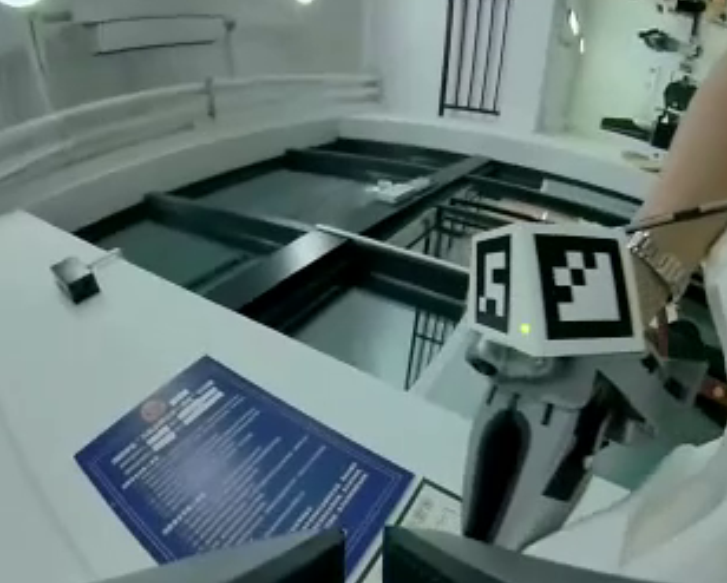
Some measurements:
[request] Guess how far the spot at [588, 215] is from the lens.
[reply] 254 cm
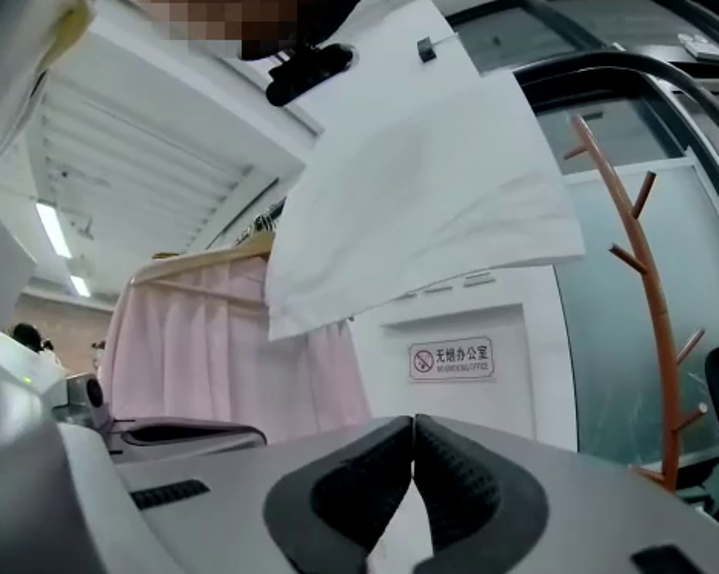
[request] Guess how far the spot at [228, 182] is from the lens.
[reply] 190 cm
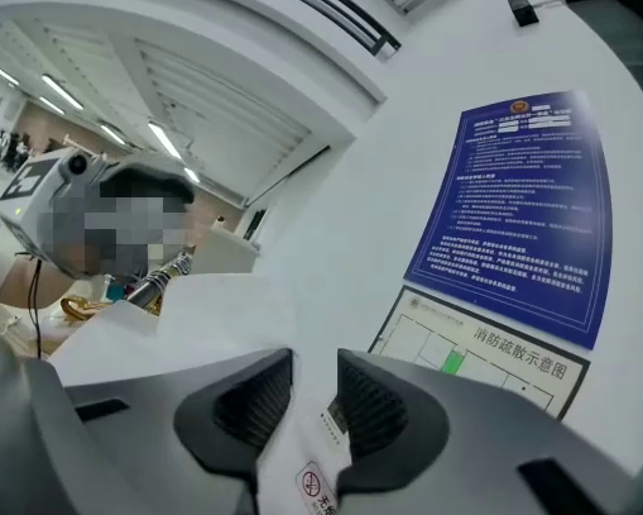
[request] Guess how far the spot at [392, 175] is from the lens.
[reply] 52 cm
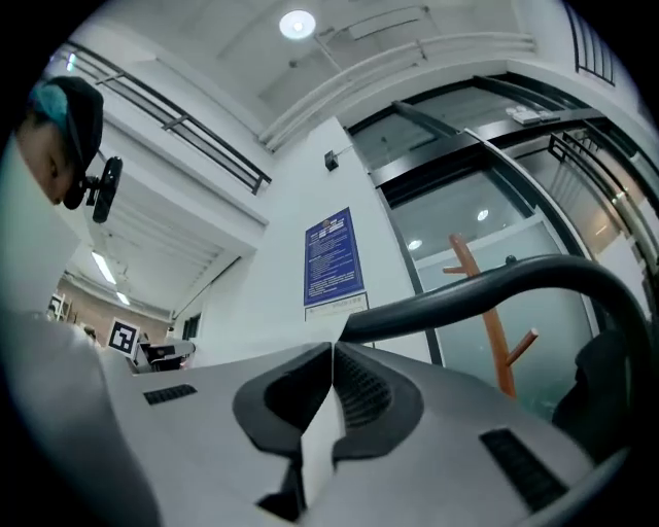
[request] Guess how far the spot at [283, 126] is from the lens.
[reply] 222 cm
